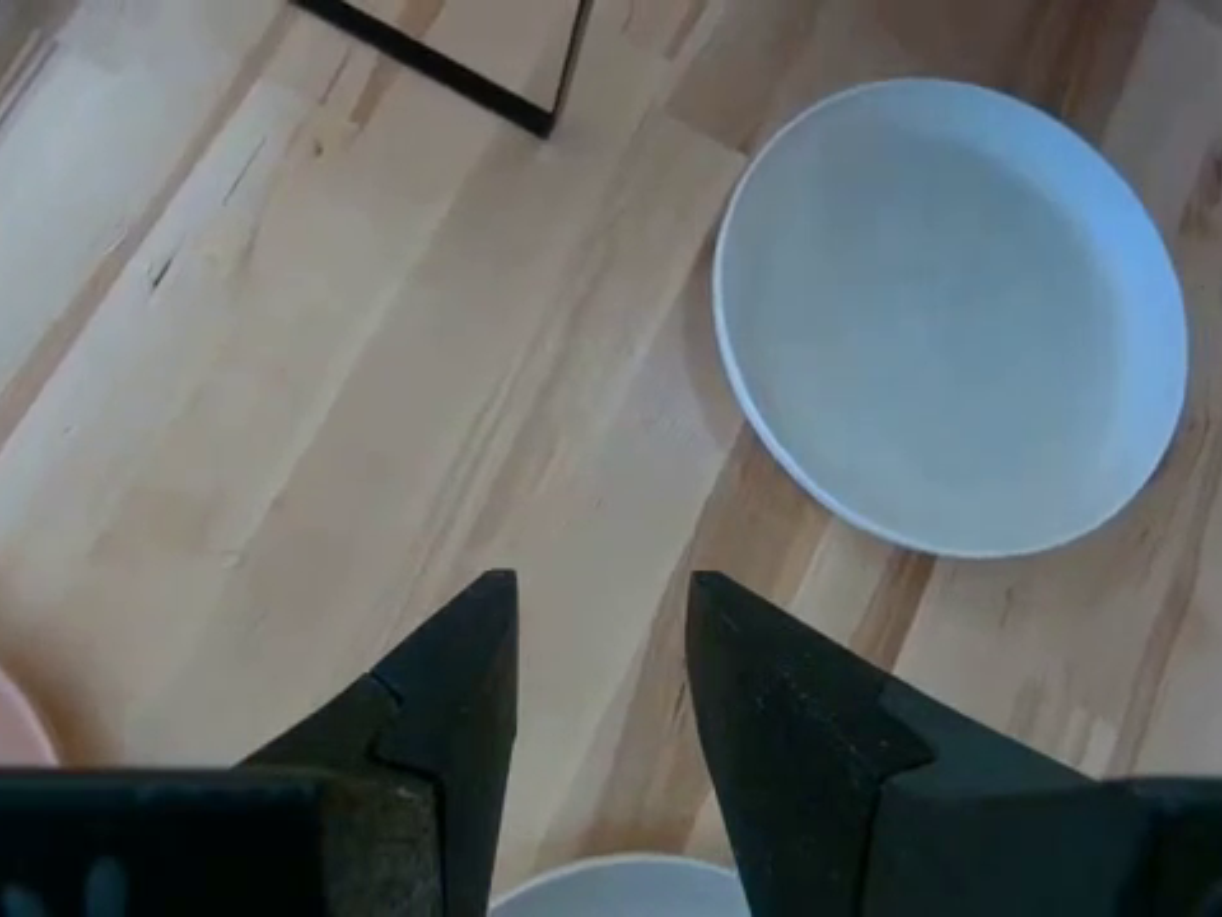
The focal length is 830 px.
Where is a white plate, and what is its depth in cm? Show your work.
Location: (948, 294)
Edge pixels: (772, 141), (1129, 498)
Size in pixels = sqrt((1129 - 772)**2 + (498 - 141)**2) = 505 px
True size ~ 18.8 cm
Distance from the camera = focal length * true size / size in pixels = 830 * 18.8 / 505 = 30.9 cm
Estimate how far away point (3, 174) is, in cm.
29.3
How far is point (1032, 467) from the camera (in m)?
0.317
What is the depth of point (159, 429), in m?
0.284
